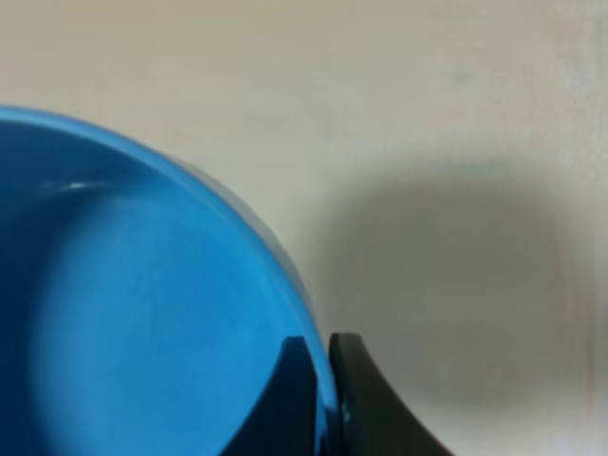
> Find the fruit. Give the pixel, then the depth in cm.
I don't see the fruit anywhere in the frame.
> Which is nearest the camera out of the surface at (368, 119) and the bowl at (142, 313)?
the bowl at (142, 313)
